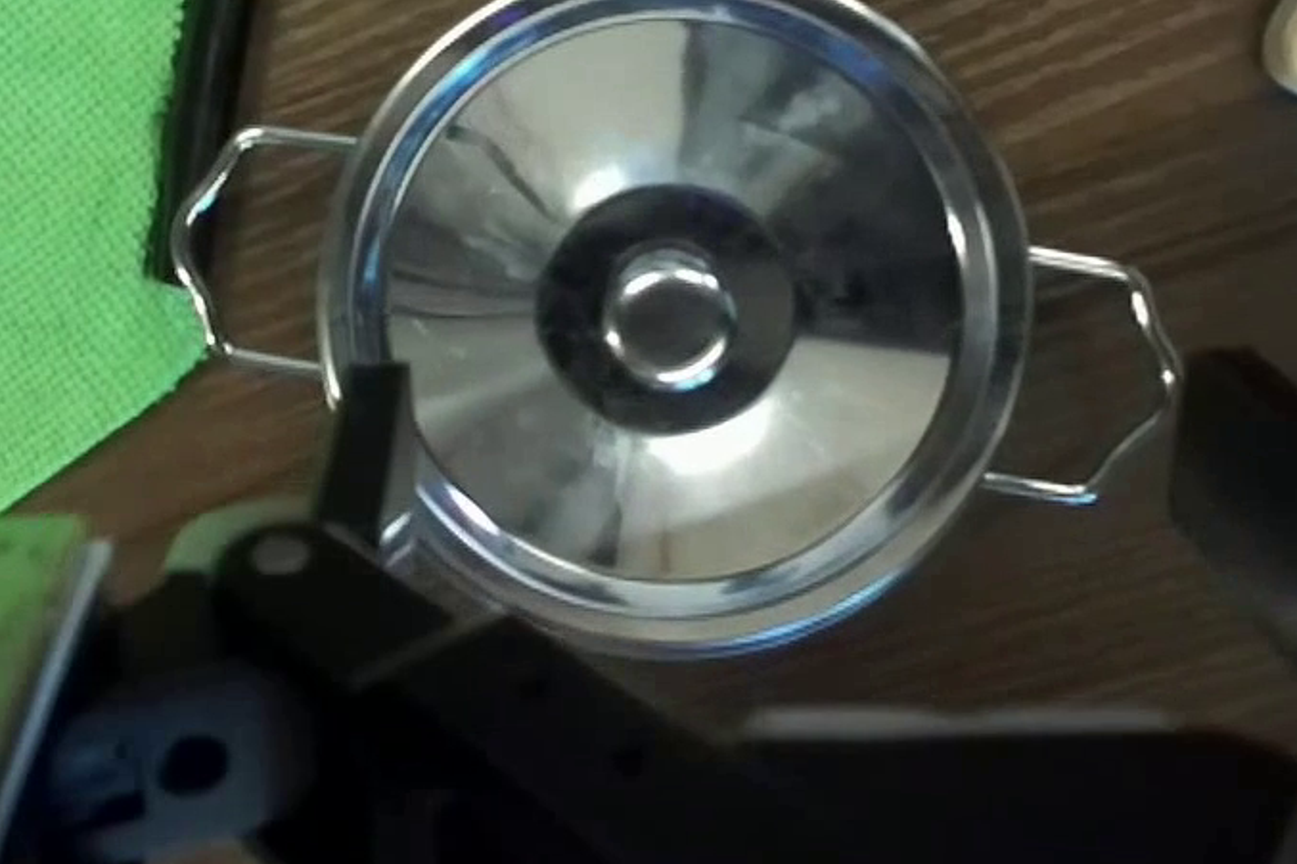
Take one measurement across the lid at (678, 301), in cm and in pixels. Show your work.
True size: about 10.5 cm
Endpoints: (488, 8), (869, 594)
Size in pixels = sqrt((869 - 488)^2 + (594 - 8)^2) = 699 px
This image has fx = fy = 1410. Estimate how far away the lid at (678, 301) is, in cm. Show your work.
Depth = focal length * true size / size in pixels = 1410 * 10.5 / 699 = 21.2 cm
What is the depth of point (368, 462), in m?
0.13
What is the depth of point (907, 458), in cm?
21.3
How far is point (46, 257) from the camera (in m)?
0.24
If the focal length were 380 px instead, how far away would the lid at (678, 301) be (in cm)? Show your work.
Depth = focal length * true size / size in pixels = 380 * 10.5 / 699 = 5.7 cm
